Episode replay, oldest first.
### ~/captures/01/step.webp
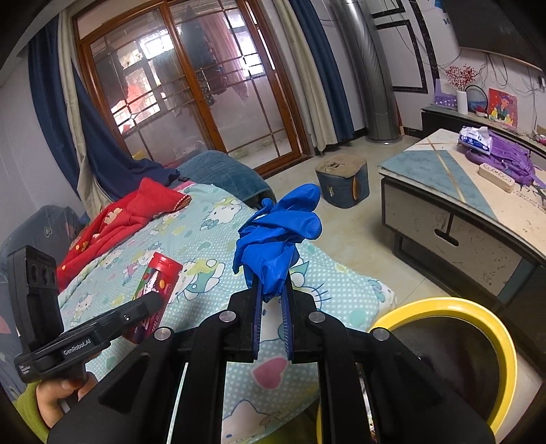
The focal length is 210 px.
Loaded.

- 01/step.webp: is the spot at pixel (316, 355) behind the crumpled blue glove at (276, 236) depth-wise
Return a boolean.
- false
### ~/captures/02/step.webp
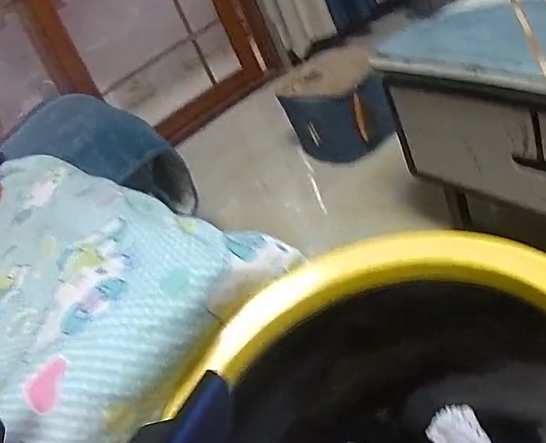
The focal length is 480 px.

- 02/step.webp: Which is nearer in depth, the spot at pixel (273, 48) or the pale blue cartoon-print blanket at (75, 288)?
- the pale blue cartoon-print blanket at (75, 288)
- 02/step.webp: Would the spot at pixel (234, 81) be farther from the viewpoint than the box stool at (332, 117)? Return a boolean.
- true
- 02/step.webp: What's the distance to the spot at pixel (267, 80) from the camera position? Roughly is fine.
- roughly 2219 millimeters
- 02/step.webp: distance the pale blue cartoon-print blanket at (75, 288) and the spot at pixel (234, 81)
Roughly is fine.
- roughly 2034 millimeters
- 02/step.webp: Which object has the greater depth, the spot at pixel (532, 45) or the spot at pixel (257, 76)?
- the spot at pixel (257, 76)
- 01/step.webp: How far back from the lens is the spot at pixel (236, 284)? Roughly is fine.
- roughly 274 millimeters
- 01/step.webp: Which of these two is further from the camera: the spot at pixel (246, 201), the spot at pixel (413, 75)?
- the spot at pixel (413, 75)
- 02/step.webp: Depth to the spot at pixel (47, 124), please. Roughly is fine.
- roughly 1312 millimeters
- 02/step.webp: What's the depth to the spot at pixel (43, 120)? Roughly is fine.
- roughly 1381 millimeters
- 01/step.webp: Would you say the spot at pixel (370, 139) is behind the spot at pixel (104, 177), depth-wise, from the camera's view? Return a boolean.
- true
